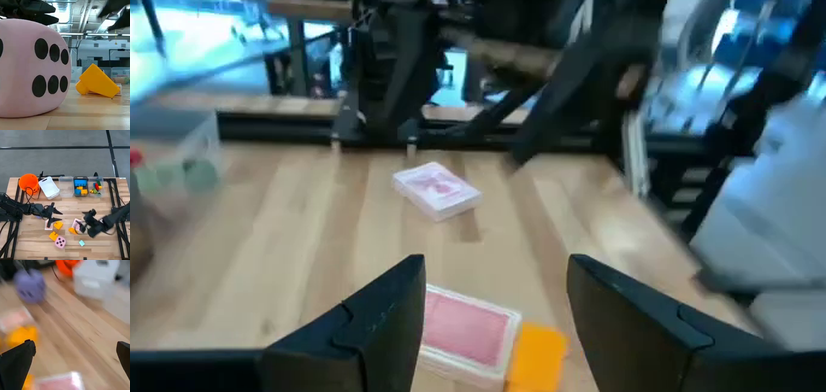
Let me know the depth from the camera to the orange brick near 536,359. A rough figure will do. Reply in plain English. The orange brick near 536,359 sits 26 cm from the camera.
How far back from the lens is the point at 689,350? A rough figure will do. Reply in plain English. The camera sees the point at 689,350 at a depth of 6 cm.
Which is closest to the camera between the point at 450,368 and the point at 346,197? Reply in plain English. Measured from the camera, the closer of the point at 450,368 and the point at 346,197 is the point at 450,368.
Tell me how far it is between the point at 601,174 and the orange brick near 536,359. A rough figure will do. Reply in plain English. Between the point at 601,174 and the orange brick near 536,359, the distance is 38 cm.
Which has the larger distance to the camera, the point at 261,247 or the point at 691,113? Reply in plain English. For the point at 261,247 versus the point at 691,113, the deeper object is the point at 691,113.
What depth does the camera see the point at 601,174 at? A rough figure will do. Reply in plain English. The depth at the point at 601,174 is 58 cm.
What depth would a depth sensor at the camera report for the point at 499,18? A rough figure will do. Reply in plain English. The distance from the camera to the point at 499,18 is 24 cm.
